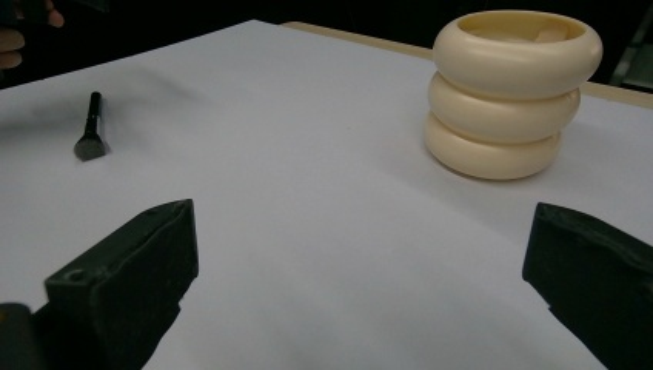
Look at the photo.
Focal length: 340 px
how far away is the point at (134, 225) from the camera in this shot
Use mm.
Its depth is about 73 mm.
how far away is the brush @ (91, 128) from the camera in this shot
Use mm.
Its depth is about 325 mm.
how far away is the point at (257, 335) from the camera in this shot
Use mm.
Its depth is about 174 mm.
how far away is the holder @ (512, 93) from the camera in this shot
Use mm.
Its depth is about 206 mm.
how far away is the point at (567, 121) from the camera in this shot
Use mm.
Its depth is about 222 mm.
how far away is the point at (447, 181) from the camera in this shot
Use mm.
Its depth is about 256 mm.
